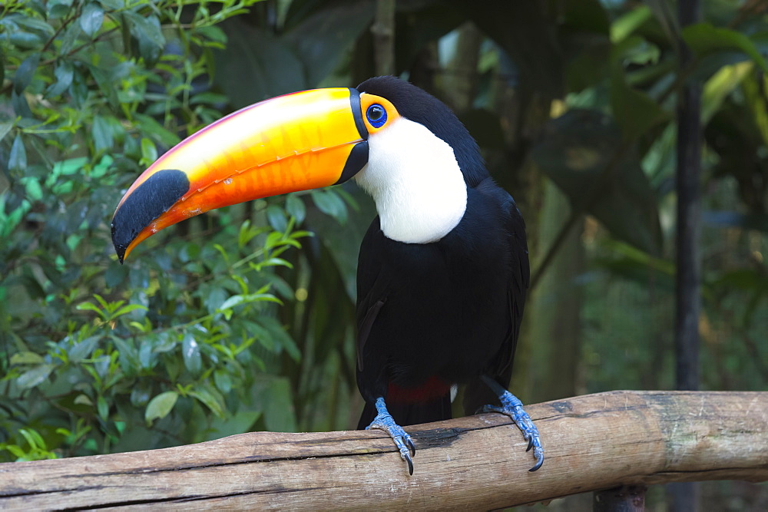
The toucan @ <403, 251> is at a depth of 79.1cm.
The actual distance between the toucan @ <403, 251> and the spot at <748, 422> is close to 31.2cm.
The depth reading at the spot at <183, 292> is 88.3cm.
